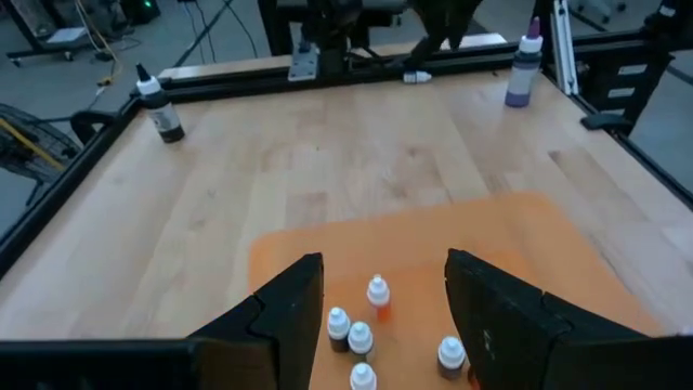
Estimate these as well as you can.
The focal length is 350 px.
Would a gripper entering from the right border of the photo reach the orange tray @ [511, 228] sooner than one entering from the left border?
yes
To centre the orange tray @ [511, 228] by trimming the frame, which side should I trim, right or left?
left
